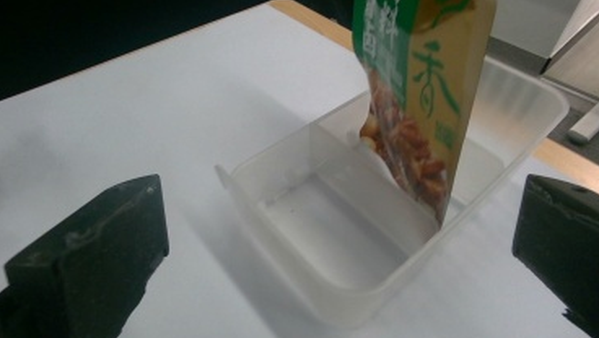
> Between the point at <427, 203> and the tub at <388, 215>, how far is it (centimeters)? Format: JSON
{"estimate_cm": 4.1}
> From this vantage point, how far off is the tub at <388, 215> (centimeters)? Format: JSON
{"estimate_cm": 27.2}
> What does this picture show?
A printed food packet stands upright in a translucent plastic container on a white surface, with dark gripper fingers at either side.
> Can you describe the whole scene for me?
Two dark gripper fingers frame a white tabletop with a wood-coloured edge. Between them is a translucent, divided plastic container with a green and gold packet standing in it. The background is dark at the upper left, with part of a floor and some pale furniture visible at the right.
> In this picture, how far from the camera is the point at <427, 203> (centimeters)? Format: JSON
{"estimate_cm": 23.7}
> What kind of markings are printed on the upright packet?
It has Chinese characters and a picture of reddish-brown food pieces.
